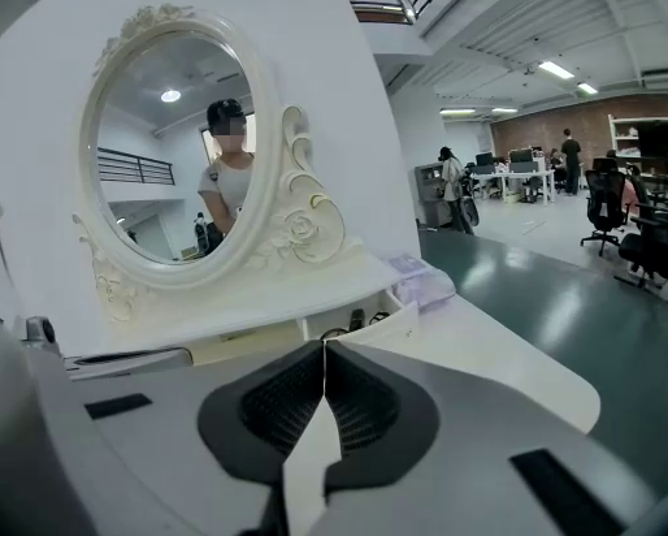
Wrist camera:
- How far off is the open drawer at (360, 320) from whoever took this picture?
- around 31.1 centimeters
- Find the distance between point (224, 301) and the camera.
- around 38.8 centimeters
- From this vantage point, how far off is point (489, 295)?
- around 139.6 centimeters
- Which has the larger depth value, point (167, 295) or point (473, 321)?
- point (167, 295)
